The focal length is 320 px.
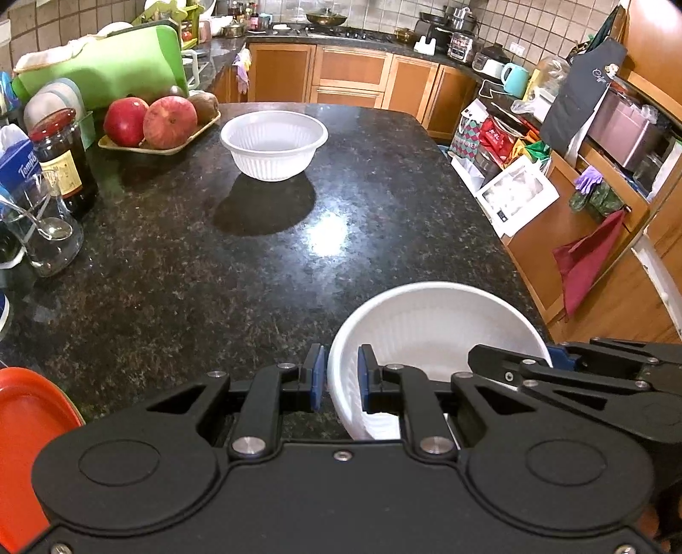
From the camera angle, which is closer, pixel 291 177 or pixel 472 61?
pixel 291 177

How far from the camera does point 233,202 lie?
34.0cm

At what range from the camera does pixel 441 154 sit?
1.611 feet

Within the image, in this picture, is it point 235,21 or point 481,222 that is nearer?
point 481,222

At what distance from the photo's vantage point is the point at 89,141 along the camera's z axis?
0.380 meters

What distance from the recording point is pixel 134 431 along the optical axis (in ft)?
0.183

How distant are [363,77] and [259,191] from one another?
7.651 ft

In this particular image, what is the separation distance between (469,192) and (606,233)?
1.081 m

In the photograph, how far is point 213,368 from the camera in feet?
0.730

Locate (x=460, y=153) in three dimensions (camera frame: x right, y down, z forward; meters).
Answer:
(0.937, -1.034, 2.353)

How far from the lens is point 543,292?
1.463m

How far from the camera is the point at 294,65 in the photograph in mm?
1975

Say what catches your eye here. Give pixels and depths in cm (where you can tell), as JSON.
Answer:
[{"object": "white ribbed bowl", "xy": [439, 328], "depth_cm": 20.3}, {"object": "tray", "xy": [170, 147], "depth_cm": 36.4}, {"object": "glass", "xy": [46, 238]}, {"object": "dark granite counter", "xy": [298, 255], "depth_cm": 30.6}, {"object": "blue tissue pack", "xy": [15, 168]}]

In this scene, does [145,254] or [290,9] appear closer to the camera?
[145,254]

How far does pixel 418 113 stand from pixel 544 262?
1.732 meters

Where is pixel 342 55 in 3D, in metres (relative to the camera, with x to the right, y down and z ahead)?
(-0.024, -1.683, 1.966)

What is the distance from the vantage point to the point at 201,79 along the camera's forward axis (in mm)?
1019

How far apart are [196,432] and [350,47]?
2.564m
